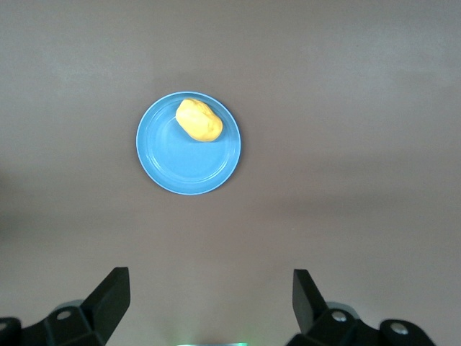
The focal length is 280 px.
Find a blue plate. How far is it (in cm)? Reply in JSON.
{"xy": [188, 166], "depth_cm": 55.9}
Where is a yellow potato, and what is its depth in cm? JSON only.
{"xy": [196, 118], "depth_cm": 49.1}
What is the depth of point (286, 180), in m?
0.58
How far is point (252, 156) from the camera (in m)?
0.56
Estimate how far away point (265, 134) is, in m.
0.55
